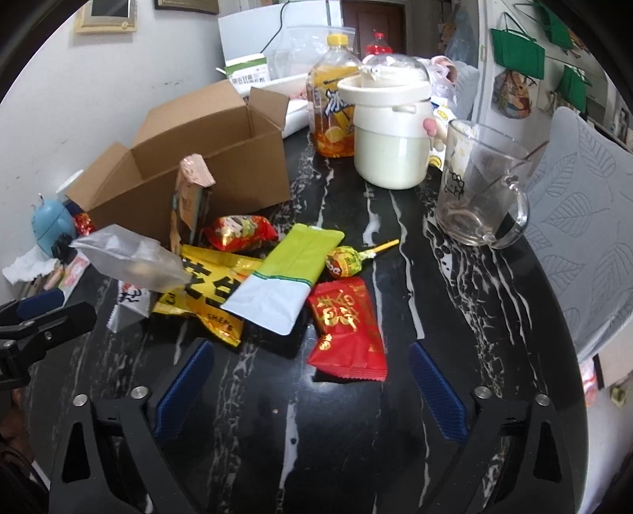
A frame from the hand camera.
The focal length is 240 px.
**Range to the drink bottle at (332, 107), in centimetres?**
roughly 28.2 cm

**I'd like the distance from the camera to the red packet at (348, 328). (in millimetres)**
roughly 146 mm

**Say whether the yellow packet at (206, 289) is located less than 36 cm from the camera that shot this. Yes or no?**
yes

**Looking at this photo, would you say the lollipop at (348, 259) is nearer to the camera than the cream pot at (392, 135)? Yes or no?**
yes

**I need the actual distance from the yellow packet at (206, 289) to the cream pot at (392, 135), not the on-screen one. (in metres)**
roughly 0.228 m

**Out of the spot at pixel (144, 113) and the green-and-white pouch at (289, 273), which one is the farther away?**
the spot at pixel (144, 113)

